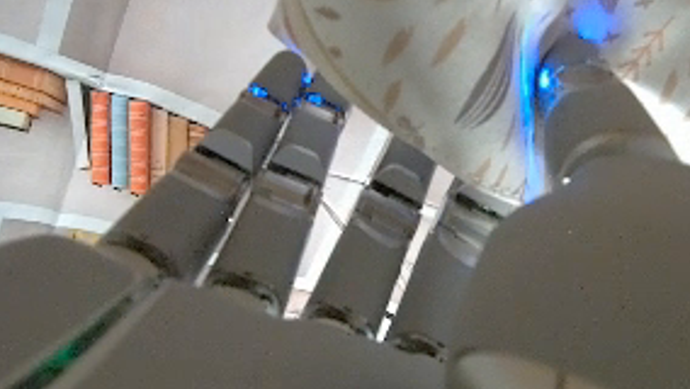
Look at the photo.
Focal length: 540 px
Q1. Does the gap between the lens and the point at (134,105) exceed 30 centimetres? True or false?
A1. true

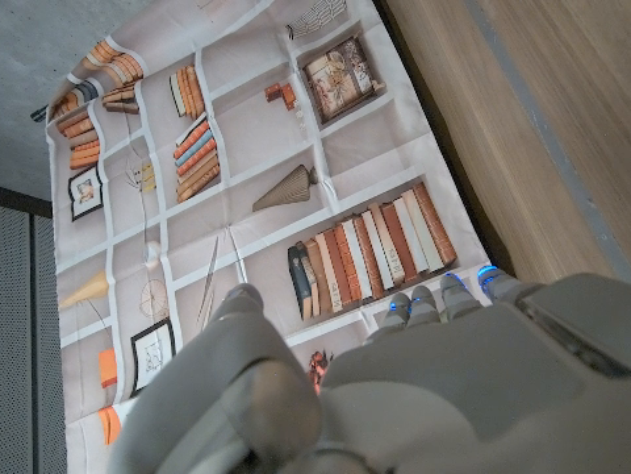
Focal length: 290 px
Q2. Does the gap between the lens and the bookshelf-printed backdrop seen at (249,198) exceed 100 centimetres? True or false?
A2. false

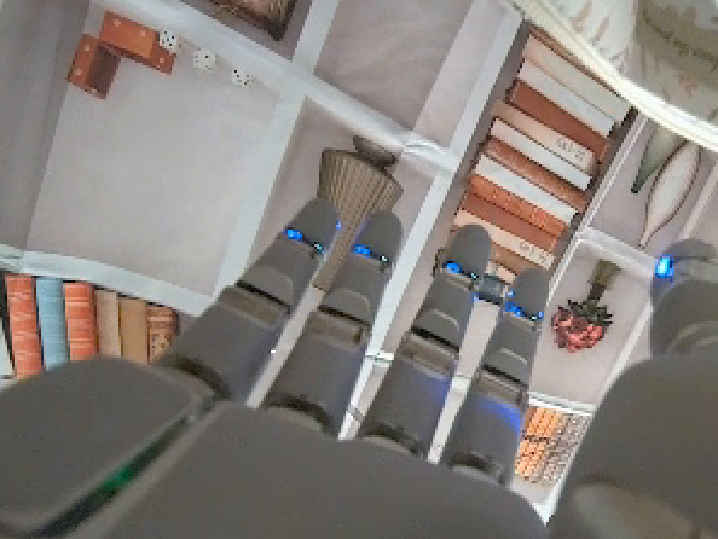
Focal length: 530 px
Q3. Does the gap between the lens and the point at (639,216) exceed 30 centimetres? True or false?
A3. true

